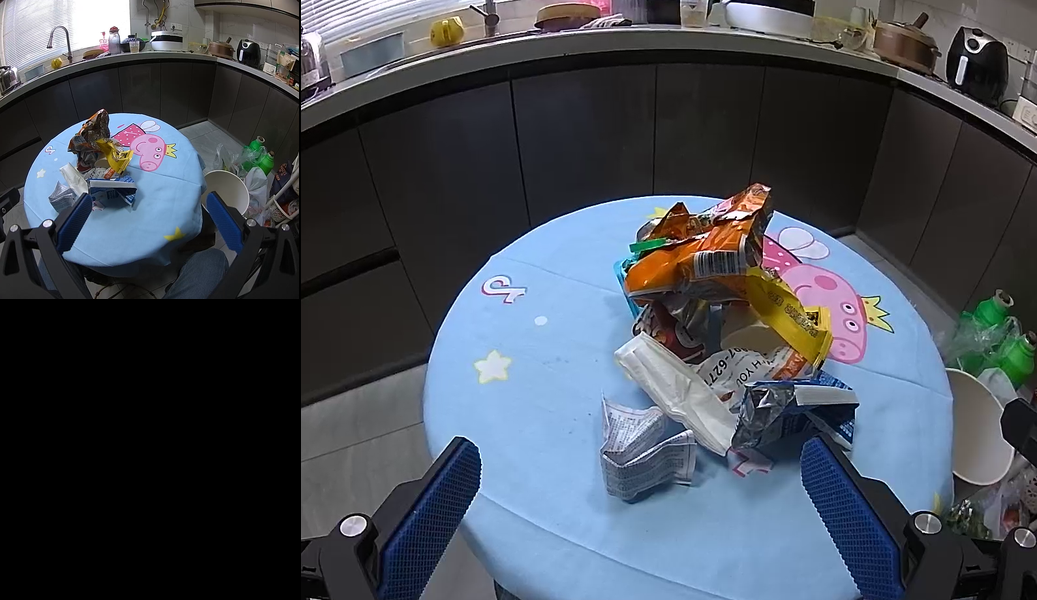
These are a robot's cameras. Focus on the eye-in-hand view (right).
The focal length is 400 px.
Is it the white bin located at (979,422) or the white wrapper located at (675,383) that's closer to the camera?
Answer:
the white wrapper
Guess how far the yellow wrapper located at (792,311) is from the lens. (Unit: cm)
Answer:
roughly 32.9 centimeters
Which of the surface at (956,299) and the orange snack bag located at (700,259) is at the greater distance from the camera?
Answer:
the surface at (956,299)
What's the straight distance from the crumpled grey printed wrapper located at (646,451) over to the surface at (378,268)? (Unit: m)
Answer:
roughly 0.876 meters
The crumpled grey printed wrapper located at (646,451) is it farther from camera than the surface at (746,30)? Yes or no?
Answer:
no
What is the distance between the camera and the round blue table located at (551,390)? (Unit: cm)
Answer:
roughly 33.7 centimeters
